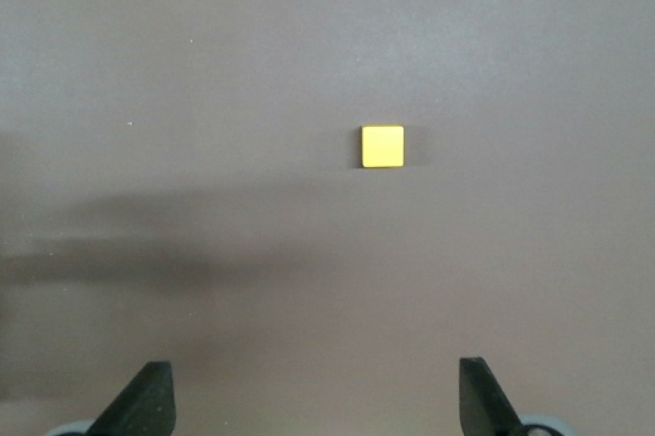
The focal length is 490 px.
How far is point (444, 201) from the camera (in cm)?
66.9
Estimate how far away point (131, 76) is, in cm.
63.9
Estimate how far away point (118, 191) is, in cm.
66.6
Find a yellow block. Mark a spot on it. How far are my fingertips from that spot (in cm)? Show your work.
Where the fingertips would meet: pixel (316, 367), depth ≈ 16.4 cm
Yellow block: pixel (384, 141), depth ≈ 63.1 cm
Ahead = object depth − fingertip depth = 63.1 − 16.4 = 46.7 cm
Right of the fingertips ≈ 5.6 cm
Down from the fingertips ≈ -12.3 cm
Total distance = √(ahead² + right² + down²) = √(46.7² + 5.6² + (-12.3)²) = 48.6 cm
